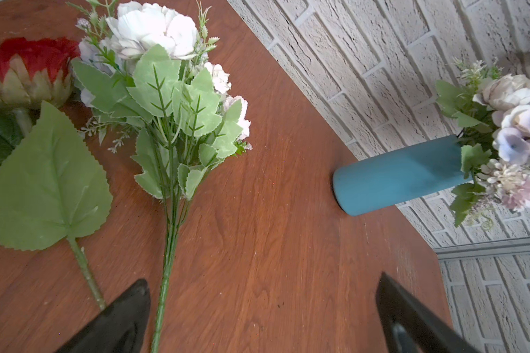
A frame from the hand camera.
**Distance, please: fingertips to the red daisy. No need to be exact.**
191 mm

